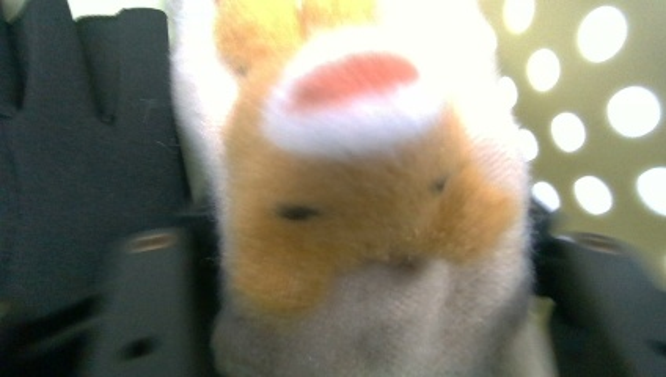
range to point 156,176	4 inches
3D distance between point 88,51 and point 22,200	2 inches
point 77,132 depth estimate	4 inches
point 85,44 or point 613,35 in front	point 613,35
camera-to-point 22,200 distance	4 inches
